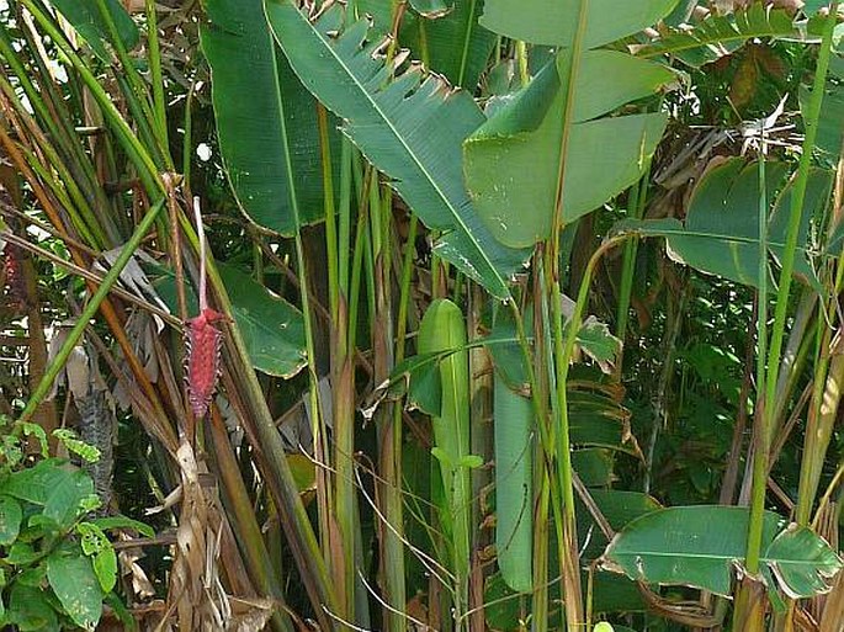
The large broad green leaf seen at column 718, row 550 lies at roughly 15 feet from the camera.
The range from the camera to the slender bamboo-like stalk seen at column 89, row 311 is 15 feet.
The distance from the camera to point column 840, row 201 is 16 feet.
